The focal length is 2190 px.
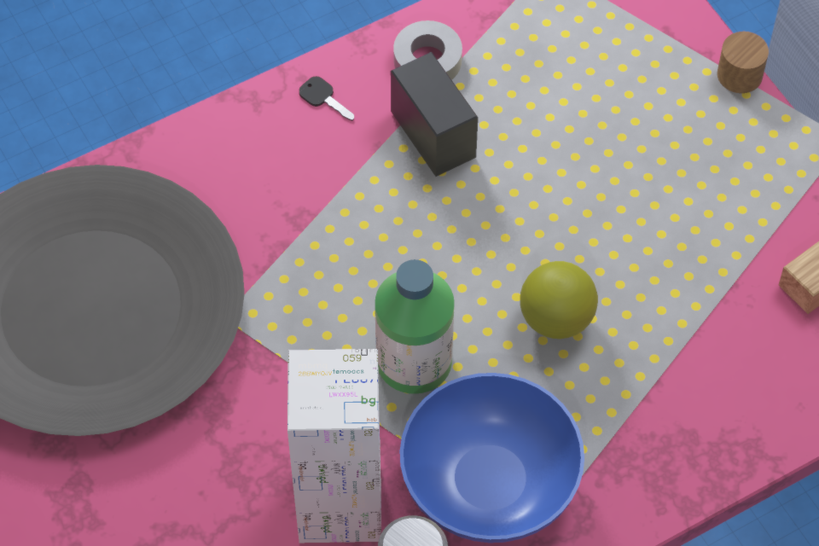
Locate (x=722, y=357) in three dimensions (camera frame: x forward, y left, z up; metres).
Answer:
(1.880, -0.269, -0.072)

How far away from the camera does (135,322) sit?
1893 millimetres

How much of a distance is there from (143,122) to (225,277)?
1.258 m

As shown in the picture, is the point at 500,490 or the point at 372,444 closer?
the point at 372,444

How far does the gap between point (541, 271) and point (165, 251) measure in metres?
0.335

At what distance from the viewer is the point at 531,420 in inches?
71.99

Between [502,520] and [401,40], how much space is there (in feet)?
1.596

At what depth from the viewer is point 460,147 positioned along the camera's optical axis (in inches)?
76.86

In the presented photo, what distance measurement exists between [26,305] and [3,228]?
0.077 meters

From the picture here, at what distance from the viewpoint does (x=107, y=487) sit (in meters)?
1.817

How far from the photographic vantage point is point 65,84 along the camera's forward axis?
3151mm

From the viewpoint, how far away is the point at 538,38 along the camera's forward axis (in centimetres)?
205.2

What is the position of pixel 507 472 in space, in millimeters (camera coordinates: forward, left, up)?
(1819, -81, -166)

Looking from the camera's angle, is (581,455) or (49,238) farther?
(49,238)

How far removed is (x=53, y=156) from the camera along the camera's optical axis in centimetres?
308.8

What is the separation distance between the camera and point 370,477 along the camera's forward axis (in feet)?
5.532
